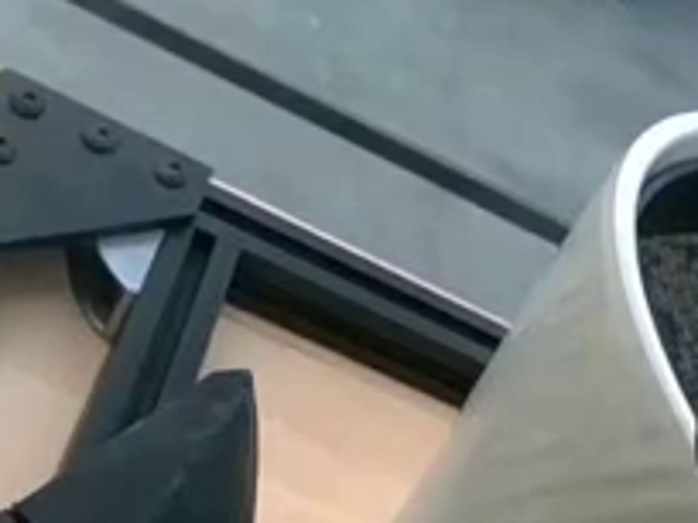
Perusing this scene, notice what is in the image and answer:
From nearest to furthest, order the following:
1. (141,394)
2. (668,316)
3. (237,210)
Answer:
(668,316), (141,394), (237,210)

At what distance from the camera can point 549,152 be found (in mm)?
2270

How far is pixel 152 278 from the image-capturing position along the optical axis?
27.8 centimetres

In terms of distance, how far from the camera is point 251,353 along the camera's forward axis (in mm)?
297

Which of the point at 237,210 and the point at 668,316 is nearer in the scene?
the point at 668,316

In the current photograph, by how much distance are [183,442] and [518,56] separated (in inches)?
98.30

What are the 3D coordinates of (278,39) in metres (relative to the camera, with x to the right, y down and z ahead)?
(-0.131, -0.420, 2.086)

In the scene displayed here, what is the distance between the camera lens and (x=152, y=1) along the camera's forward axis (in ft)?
6.497

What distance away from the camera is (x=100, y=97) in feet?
5.683

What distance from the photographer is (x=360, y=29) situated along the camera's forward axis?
2.265 m

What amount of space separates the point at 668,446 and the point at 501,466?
0.116 feet

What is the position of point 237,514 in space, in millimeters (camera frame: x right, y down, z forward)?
(-9, 21, 95)

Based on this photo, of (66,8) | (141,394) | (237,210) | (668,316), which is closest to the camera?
(668,316)

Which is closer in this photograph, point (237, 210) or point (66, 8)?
point (237, 210)

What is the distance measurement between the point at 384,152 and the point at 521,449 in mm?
1857

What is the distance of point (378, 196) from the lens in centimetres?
189.2

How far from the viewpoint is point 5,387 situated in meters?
0.252

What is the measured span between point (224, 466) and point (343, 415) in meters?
0.211

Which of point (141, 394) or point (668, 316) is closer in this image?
point (668, 316)

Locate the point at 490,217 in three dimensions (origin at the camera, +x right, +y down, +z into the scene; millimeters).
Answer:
(259, -82, 2008)

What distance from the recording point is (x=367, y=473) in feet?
0.946

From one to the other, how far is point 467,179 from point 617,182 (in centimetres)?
191.5

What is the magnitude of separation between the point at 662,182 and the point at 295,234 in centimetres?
15.8
